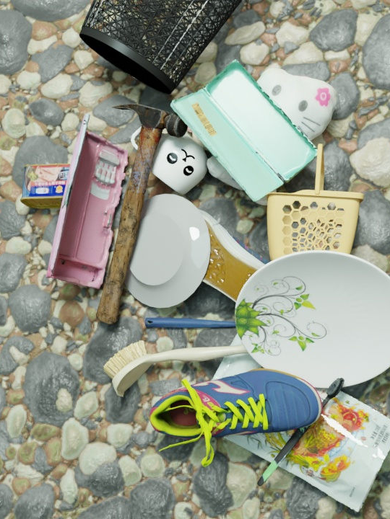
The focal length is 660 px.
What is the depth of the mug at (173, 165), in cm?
100.9
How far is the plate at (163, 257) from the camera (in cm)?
99.4
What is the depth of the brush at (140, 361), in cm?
96.7
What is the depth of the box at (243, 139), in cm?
94.2
